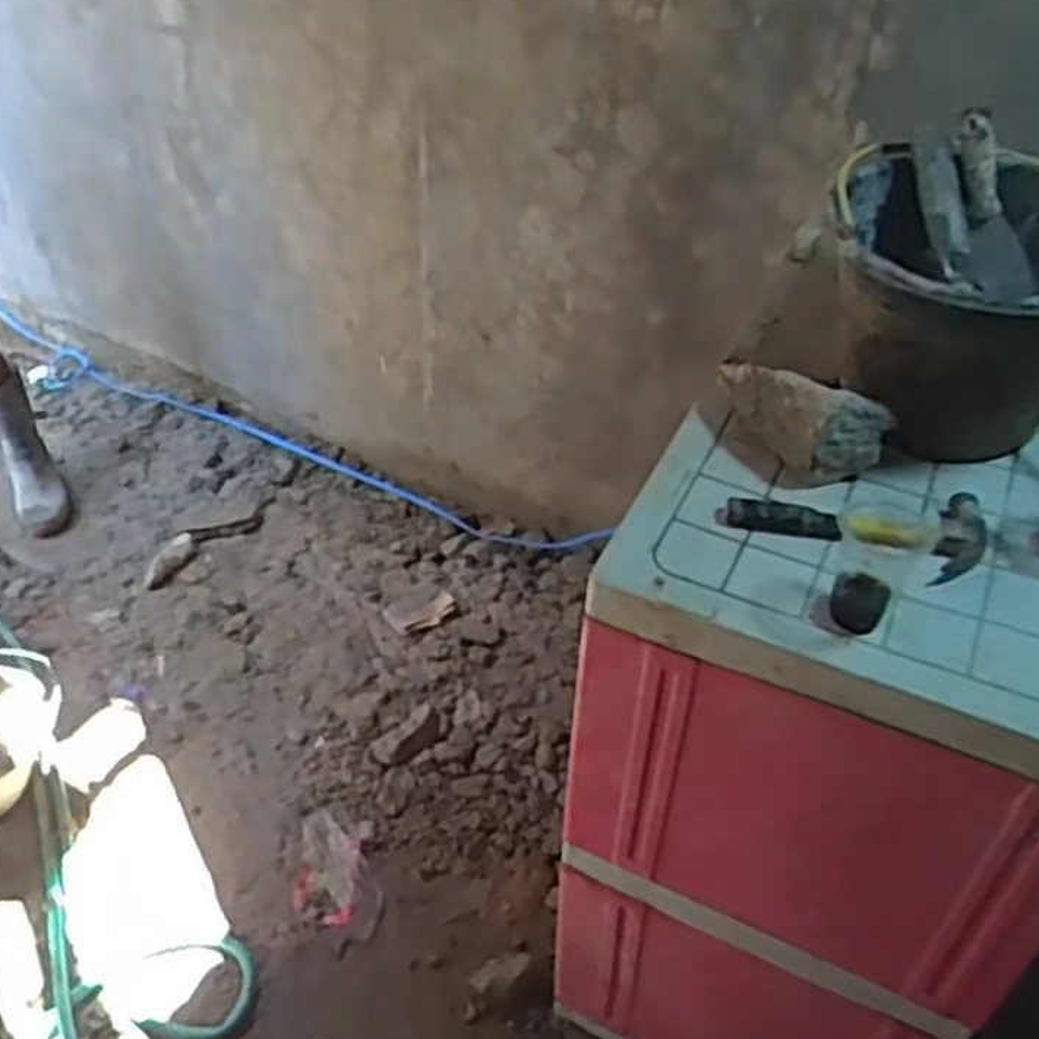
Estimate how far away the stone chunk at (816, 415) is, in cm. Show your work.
Edge pixels: (717, 371), (891, 429)
Actual size ≈ 17.1 cm
Apparent size = √((891 - 717)² + (429 - 371)²) = 183 px
Focal length ≈ 1070 px
Depth = focal length · actual size / apparent size = 1070 · 17.1 / 183 = 100.0 cm
